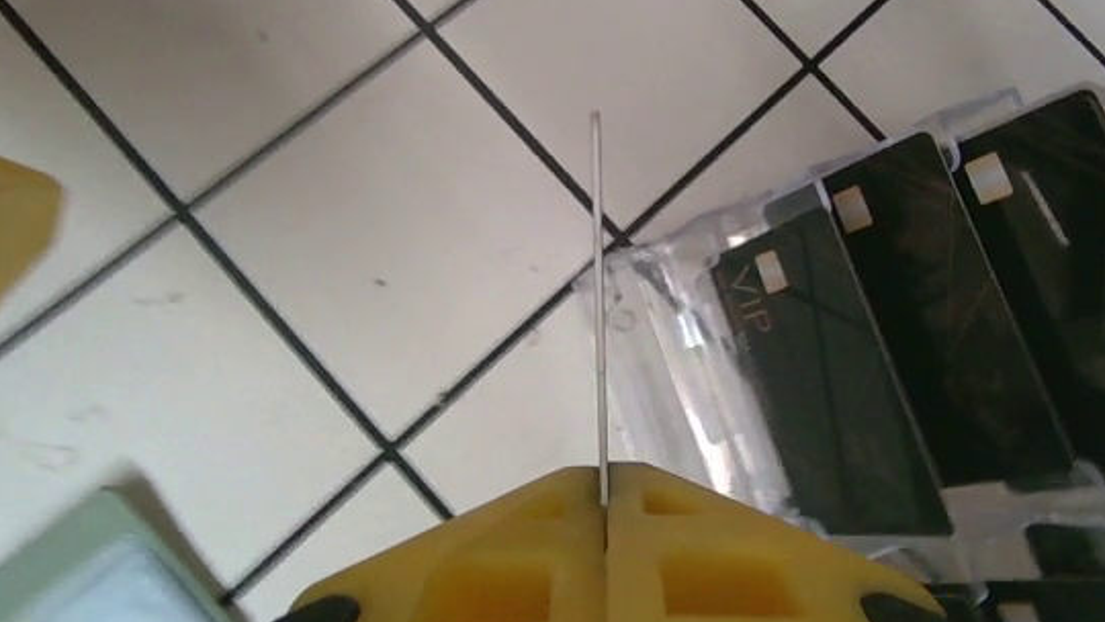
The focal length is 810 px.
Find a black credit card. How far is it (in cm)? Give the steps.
Location: (966, 369)
Edges: (873, 156), (1014, 481)
Size in pixels = √((1014 - 873)² + (481 - 156)²) = 354 px
Real size ≈ 8.3 cm
Distance from the camera = focal length · real size / size in pixels = 810 · 8.3 / 354 = 19.0 cm
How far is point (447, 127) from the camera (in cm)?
27.5
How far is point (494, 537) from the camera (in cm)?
7.3
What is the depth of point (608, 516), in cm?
7.6
